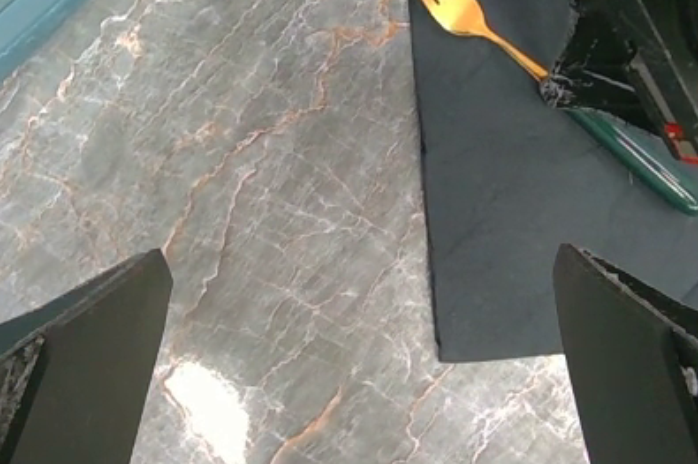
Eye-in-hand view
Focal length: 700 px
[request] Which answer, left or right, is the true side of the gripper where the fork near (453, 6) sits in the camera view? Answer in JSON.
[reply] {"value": "right"}
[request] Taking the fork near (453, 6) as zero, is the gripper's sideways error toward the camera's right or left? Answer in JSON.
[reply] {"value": "left"}
